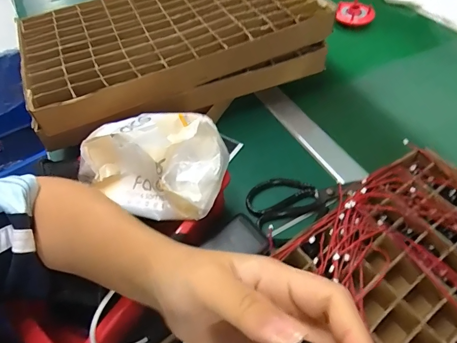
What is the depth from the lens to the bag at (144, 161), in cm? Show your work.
Edges: (79, 165), (228, 164)
Actual span across the line of sight ≈ 16.4 cm
Span in pixels = sqrt((228 - 79)^2 + (165 - 164)^2) = 149 px
Focal length ≈ 340 px
Depth = focal length * actual span / span in pixels = 340 * 16.4 / 149 = 37.4 cm
